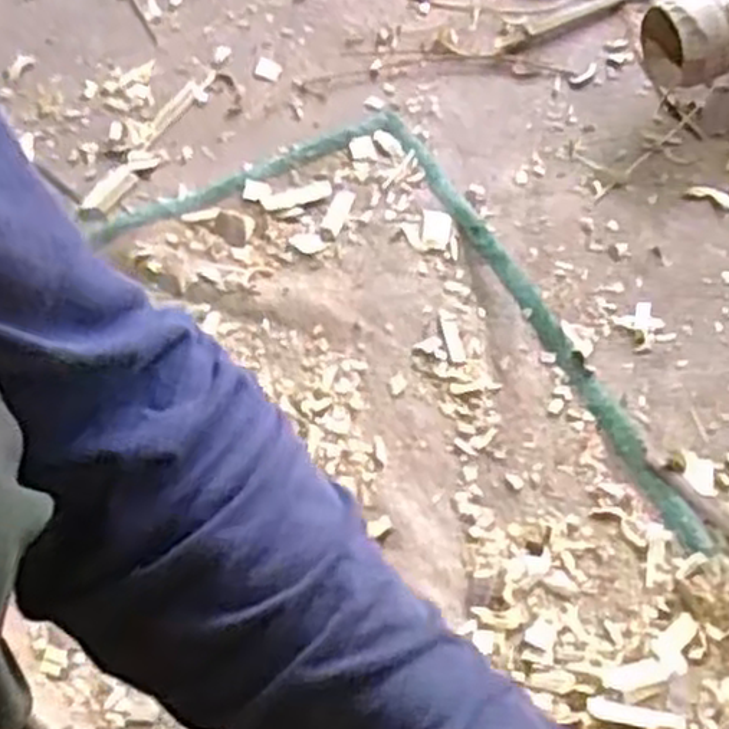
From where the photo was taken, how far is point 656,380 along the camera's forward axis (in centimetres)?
59.4

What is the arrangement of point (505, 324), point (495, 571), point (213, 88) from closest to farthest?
point (495, 571), point (505, 324), point (213, 88)

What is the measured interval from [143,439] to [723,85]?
56.2cm

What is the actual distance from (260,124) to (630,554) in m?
0.41

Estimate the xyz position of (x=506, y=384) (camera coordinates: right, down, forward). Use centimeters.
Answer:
(8.6, 1.1, 60.2)

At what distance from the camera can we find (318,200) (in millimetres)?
682

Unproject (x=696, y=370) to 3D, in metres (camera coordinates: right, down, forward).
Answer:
(0.201, 0.004, 0.594)

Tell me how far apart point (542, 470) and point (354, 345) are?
0.463 feet

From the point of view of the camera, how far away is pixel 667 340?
60.6cm

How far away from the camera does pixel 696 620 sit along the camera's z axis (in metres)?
0.52

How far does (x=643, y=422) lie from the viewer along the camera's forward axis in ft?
1.91

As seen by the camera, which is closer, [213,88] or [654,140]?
[654,140]

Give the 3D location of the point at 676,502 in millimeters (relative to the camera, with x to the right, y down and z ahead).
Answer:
(173, 76, 553)

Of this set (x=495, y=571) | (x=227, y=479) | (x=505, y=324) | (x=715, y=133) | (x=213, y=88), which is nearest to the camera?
(x=227, y=479)

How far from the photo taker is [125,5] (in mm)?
804

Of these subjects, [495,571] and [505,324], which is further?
[505,324]

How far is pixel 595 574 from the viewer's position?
544 mm

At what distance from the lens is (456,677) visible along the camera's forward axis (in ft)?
1.03

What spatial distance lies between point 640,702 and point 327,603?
0.853 ft

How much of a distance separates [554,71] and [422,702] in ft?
1.77

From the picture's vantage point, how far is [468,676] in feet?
1.04

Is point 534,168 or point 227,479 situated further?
point 534,168

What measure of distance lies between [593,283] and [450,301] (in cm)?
9.3
